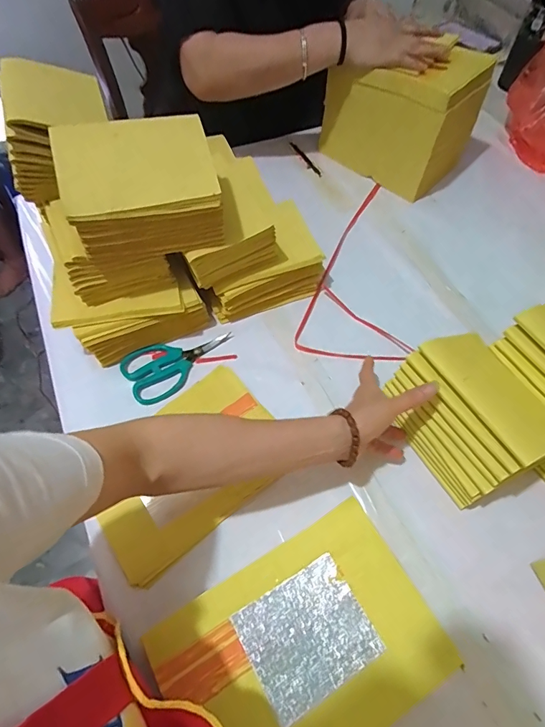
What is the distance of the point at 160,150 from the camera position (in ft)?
1.620

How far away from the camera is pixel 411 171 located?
758 millimetres

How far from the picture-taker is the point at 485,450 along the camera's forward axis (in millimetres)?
440

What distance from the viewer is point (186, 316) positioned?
22.80 inches

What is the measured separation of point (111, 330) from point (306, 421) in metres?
0.289

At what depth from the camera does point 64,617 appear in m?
0.226

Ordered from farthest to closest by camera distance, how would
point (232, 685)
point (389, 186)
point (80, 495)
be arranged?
point (389, 186) > point (232, 685) > point (80, 495)

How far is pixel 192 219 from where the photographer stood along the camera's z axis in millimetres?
478

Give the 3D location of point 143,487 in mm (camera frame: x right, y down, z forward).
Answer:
(-106, 102, 350)

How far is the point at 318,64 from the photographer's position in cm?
69.8

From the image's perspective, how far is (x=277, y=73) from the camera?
69.3 cm

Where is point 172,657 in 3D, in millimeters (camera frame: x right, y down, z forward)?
(-83, 243, 350)

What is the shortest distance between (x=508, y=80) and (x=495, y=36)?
19.9 centimetres

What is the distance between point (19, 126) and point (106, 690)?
0.514 meters

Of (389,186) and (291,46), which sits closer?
(291,46)

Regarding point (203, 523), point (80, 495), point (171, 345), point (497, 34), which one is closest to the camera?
point (80, 495)

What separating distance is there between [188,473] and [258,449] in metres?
0.065

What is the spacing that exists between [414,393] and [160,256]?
33.4 centimetres

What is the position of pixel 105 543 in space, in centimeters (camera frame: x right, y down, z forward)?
(-18.1, 19.5, 45.7)

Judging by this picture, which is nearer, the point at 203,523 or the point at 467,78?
the point at 203,523

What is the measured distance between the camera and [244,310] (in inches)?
24.51

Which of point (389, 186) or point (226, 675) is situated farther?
point (389, 186)
